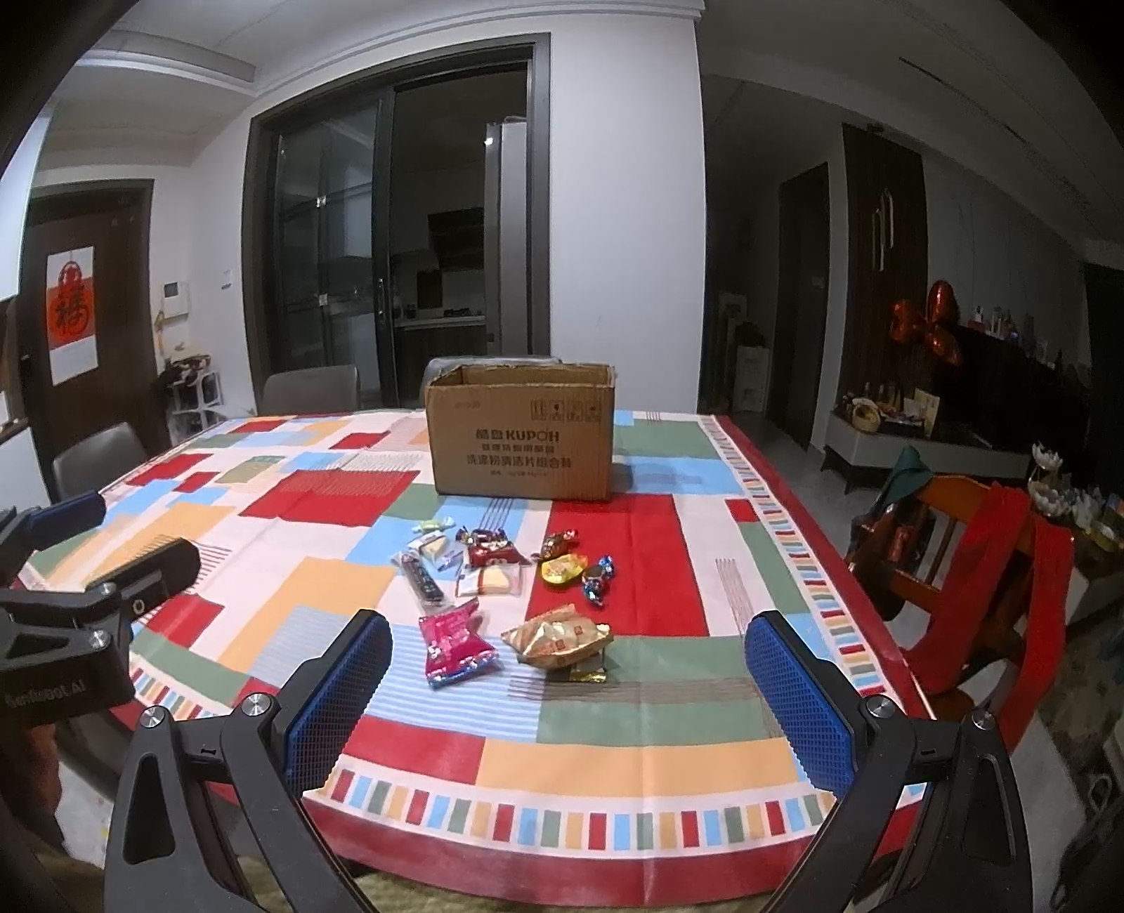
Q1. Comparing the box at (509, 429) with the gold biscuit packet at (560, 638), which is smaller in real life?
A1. gold biscuit packet

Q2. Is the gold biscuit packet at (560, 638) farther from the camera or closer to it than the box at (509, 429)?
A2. closer

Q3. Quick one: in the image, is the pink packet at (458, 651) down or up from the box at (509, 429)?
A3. down

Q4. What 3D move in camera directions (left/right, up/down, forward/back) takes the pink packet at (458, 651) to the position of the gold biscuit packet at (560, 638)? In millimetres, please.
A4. right: 76; up: 16; back: 8

